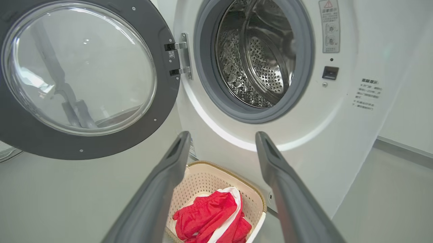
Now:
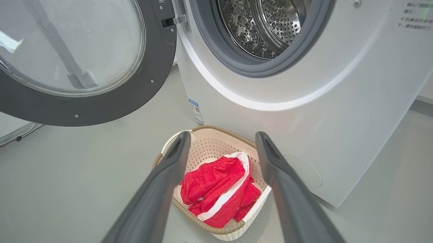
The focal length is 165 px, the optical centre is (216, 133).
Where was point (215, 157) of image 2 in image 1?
[207, 191]
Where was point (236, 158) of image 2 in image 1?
[229, 192]
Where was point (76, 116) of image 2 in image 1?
[81, 150]
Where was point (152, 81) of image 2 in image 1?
[155, 119]
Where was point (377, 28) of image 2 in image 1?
[341, 107]
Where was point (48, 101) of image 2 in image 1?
[58, 138]
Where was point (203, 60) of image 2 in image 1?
[202, 104]
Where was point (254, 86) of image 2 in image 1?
[246, 131]
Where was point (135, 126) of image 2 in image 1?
[126, 154]
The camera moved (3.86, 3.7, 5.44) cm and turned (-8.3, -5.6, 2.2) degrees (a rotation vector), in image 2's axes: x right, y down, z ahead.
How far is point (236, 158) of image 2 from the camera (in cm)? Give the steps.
Match in image 1: (229, 192)
Lens distortion: small
Corrected for the turn = (229, 192) rotated by (8.3, 5.6, -2.2) degrees = (246, 166)
Shift in x = 246 − 236 = 10 px
Pixels from centre = 246 − 216 = 30 px
Depth = (focal length × move right − pixels from centre × move ahead) ÷ shift = (165 × 3.86 − 30 × 5.44) ÷ 10 = (636.9 − 163.2) ÷ 10 = 473.7 ÷ 10 = 47.4 cm
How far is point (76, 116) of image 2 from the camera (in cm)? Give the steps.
Match in image 1: (81, 150)
Lens distortion: small
Corrected for the turn = (81, 150) rotated by (8.3, 5.6, -2.2) degrees = (107, 130)
Shift in x = 107 − 76 = 31 px
Pixels from centre = 107 − 216 = -109 px
Depth = (focal length × move right − pixels from centre × move ahead) ÷ shift = (165 × 3.86 − (-109) × 5.44) ÷ 31 = (636.9 − (-592.96)) ÷ 31 = 1229.86 ÷ 31 = 39.7 cm
